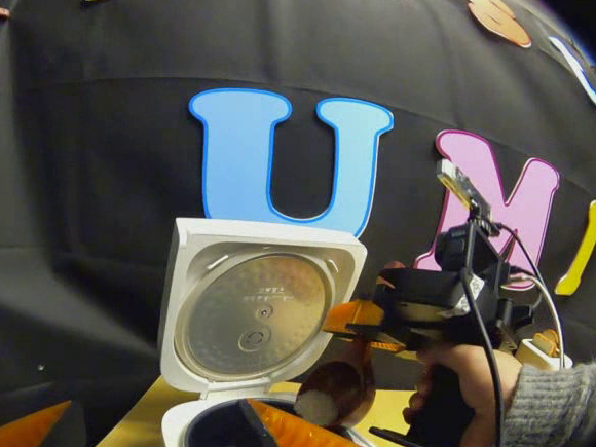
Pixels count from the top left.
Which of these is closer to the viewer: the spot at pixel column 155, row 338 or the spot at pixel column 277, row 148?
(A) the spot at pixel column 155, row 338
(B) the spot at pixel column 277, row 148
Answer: B
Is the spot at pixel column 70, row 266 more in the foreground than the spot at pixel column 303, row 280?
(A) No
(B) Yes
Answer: A
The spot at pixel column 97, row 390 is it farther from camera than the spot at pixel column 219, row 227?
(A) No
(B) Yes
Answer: B
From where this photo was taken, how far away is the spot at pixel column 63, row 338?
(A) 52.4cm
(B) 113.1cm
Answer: A
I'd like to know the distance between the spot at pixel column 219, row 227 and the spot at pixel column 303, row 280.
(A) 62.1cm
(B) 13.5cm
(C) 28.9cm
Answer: B
